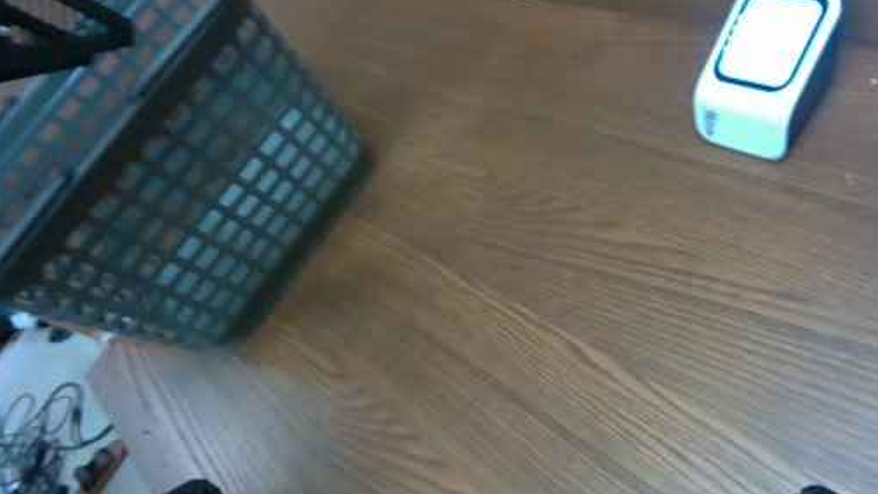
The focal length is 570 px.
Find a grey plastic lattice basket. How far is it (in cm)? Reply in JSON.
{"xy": [164, 162], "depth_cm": 55.2}
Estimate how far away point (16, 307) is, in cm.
51.6
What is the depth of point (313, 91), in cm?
63.5
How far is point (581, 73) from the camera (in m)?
0.666
